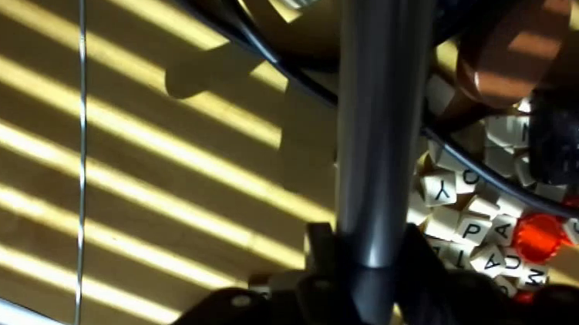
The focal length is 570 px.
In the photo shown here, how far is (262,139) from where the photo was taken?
0.305m

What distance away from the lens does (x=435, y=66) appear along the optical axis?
1.073 feet

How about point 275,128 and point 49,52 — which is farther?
point 275,128

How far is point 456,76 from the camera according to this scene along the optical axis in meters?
0.331

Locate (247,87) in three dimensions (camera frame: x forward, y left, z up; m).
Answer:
(0.299, 0.023, 0.039)

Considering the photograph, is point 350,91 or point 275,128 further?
point 275,128

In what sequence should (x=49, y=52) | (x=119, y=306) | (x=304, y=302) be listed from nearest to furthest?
1. (x=304, y=302)
2. (x=49, y=52)
3. (x=119, y=306)

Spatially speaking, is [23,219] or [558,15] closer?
[23,219]

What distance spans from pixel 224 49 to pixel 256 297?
19.5 cm

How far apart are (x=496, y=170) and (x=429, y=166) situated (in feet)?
0.142

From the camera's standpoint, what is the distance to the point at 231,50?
29.4 centimetres

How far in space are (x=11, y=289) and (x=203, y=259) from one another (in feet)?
0.323

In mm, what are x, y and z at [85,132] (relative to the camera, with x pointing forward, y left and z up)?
(280, 102, 15)

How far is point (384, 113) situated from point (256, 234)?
0.644 feet

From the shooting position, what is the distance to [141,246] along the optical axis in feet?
0.967

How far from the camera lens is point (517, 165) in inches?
13.57

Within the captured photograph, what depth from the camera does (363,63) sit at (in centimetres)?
12.1

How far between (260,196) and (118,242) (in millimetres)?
79

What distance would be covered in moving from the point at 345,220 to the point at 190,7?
17.7 cm

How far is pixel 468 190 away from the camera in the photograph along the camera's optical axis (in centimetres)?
33.6

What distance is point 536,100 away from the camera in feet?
1.119

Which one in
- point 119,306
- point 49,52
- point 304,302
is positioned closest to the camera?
point 304,302

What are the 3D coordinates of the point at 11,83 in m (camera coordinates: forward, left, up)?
(0.268, 0.133, 0.038)
